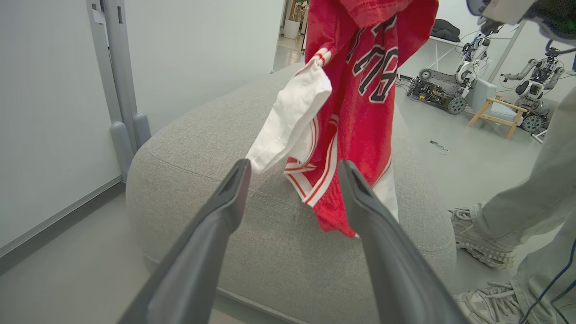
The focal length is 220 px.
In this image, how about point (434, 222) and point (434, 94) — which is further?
point (434, 94)

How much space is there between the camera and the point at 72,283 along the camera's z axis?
0.422 metres

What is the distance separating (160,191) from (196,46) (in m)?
0.568

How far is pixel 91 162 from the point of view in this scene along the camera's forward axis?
1.657 ft

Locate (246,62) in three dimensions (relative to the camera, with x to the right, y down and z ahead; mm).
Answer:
(-200, -442, 1036)

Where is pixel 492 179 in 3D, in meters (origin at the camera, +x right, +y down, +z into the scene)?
(1.228, 0.144, 1.277)

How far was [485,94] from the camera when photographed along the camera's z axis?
190.1cm

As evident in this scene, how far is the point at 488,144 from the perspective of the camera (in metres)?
1.763

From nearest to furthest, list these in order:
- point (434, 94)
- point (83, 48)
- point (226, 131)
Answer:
point (226, 131) → point (83, 48) → point (434, 94)

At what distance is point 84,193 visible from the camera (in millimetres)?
513

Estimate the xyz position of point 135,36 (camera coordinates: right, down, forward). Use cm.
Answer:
(-36.6, -28.5, 50.6)

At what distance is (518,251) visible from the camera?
0.731 meters

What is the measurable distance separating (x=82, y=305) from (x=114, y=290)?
56 mm

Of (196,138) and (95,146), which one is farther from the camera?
(95,146)

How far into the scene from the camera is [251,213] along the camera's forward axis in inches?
11.72

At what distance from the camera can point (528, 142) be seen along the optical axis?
2.003 meters

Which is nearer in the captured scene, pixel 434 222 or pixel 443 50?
pixel 434 222

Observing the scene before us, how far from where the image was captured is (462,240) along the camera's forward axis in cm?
71.1

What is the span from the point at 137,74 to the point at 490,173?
185.0 cm

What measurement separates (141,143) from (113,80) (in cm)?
18.3

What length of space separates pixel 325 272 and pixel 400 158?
0.254 m

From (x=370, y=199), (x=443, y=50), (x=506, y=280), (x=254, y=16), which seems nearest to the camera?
(x=370, y=199)

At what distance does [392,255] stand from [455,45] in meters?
3.807
